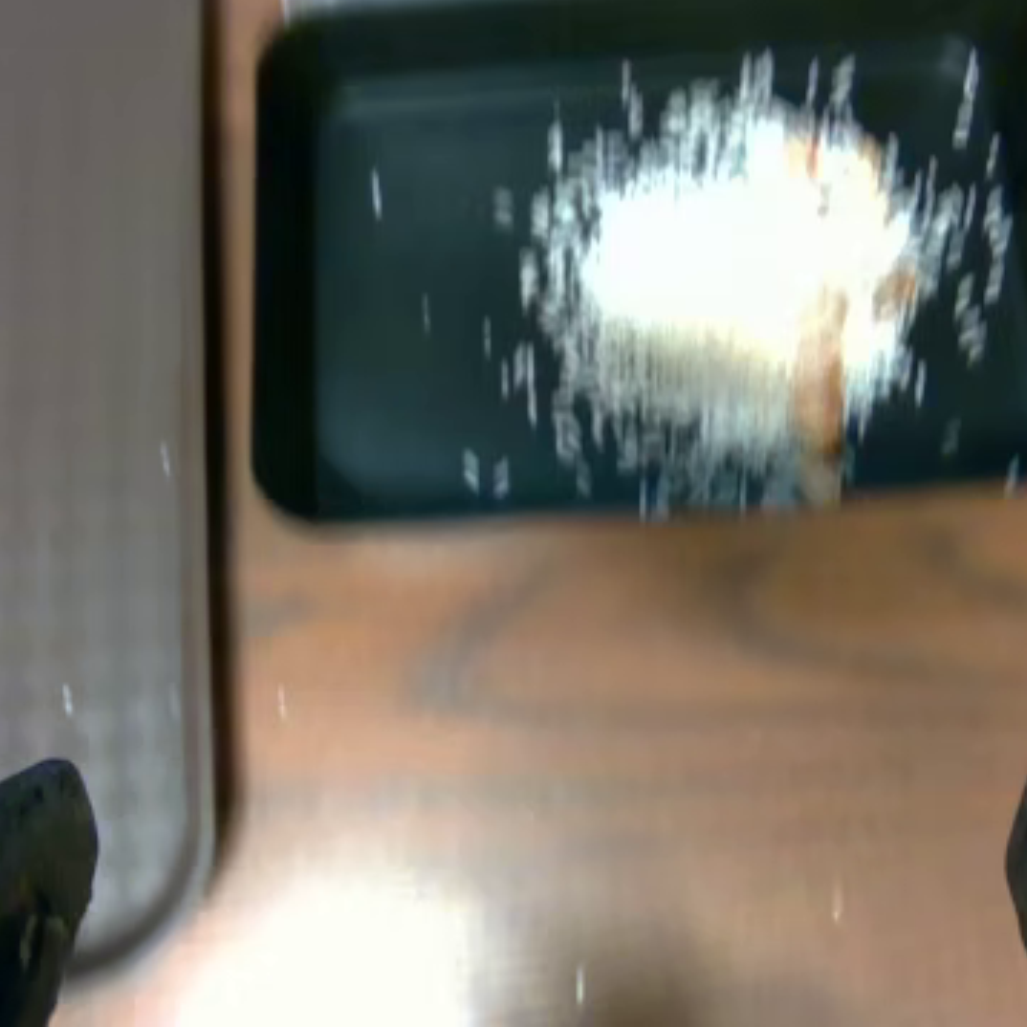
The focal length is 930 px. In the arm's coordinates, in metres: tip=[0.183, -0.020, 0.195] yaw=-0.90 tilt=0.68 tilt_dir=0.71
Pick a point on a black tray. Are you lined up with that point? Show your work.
Black tray: pixel (417, 96)
Where the gripper would land if lowered straight down: (564, 777)
Error right in the image ≈ -0.055 m
Error up in the image ≈ 0.246 m
Image right, in the arm's axes = (cos(yaw), sin(yaw)) = (cos(-0.90), sin(-0.90)) = (0.622, -0.783)
Image up, in the arm's axes = (-sin(yaw), cos(yaw)) = (0.783, 0.622)
Move = error right * image right + error up * image up = -0.055 * (0.622, -0.783) + 0.246 * (0.783, 0.622) = (0.158, 0.196) m
Target = tip + move = (0.183, -0.020) + (0.158, 0.196) = (0.341, 0.176) m
Distance to move = sqrt(0.158^2 + 0.196^2) = 0.252 m
Lined up (within 0.02 m)? 0.252 >= 0.02, so no
